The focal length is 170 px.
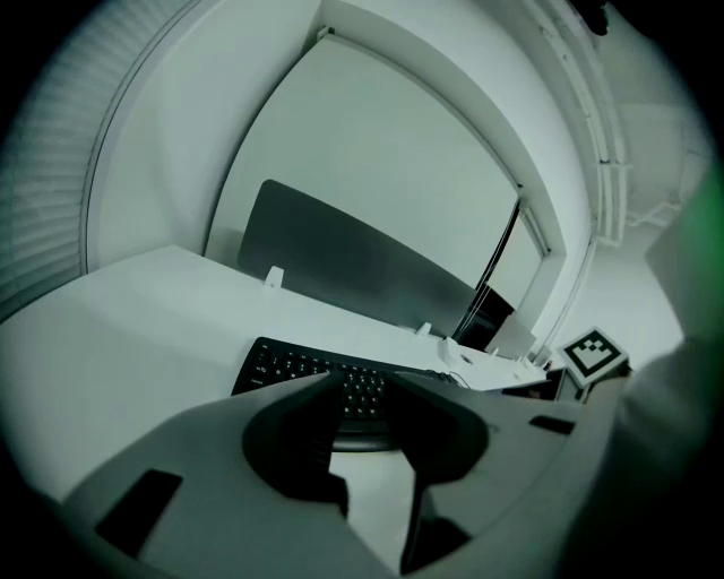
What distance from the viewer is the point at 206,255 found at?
49.8 cm

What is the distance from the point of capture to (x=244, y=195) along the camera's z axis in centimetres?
47.1

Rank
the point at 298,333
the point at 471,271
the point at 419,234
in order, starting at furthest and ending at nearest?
the point at 471,271 → the point at 419,234 → the point at 298,333

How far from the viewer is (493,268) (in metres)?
0.951

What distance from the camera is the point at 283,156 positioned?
1.505 ft

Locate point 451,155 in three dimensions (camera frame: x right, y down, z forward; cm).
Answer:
(39.7, -59.0, 58.7)

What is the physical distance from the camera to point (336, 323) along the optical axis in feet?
1.423

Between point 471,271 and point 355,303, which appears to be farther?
point 471,271

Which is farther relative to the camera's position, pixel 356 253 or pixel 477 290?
pixel 477 290

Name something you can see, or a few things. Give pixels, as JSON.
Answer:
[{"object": "keyboard", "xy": [295, 366]}]

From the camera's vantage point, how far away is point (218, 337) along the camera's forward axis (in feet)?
0.738

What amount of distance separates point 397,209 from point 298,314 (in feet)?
1.733

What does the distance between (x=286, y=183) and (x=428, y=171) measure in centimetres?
54.9

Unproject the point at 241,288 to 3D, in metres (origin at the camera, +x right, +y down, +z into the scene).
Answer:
(-0.290, -0.001, 0.364)

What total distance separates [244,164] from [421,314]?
0.808 m

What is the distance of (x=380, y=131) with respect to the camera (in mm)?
498

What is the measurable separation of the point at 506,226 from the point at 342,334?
1.098 m

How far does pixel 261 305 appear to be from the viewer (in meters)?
0.351
